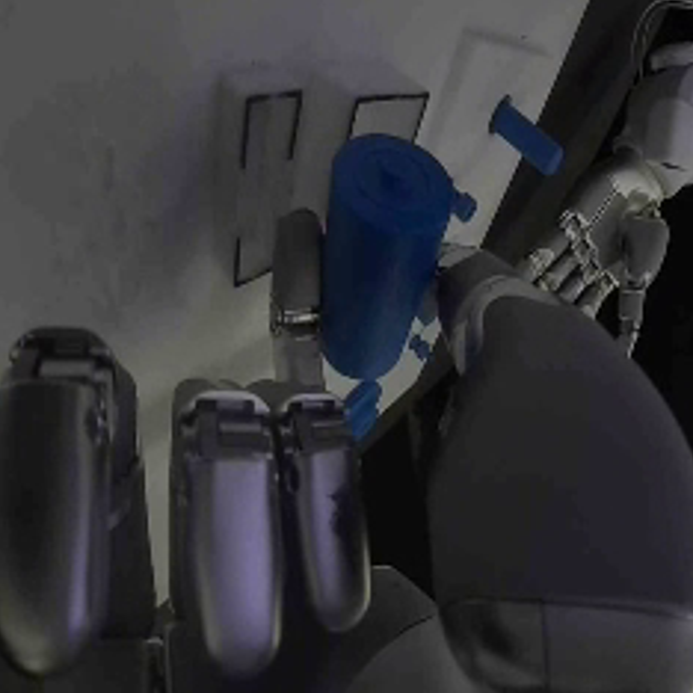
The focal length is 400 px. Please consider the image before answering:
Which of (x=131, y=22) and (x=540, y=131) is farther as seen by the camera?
(x=540, y=131)

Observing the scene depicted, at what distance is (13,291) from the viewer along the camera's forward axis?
0.084m

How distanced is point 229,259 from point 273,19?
6.5 centimetres

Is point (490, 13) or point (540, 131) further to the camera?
point (540, 131)

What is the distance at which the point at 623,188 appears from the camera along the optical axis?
30.2 cm

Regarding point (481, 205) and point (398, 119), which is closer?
point (398, 119)

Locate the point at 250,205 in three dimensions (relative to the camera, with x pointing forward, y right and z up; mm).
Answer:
(119, -30, 35)

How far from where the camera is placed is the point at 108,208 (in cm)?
9.5

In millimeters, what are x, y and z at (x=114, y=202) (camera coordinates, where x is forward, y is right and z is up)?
(96, -64, 31)

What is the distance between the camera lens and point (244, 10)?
0.293 feet

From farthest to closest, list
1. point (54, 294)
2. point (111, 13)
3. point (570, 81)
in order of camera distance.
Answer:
point (570, 81), point (54, 294), point (111, 13)

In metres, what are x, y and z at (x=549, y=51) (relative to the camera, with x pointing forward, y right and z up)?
(0.223, 0.138, 0.164)

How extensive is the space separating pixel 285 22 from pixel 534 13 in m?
0.171

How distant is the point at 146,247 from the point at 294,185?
5.0cm

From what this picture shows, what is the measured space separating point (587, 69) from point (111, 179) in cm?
40.8

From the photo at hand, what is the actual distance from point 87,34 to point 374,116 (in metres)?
0.087

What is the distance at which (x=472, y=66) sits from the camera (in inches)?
6.45

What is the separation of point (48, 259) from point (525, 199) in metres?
0.423

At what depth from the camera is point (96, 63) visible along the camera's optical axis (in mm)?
72

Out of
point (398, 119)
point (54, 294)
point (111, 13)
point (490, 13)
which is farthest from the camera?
point (490, 13)

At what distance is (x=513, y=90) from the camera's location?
0.207m

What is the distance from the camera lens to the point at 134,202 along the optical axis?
10.0 centimetres

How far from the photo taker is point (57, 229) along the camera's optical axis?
87 mm
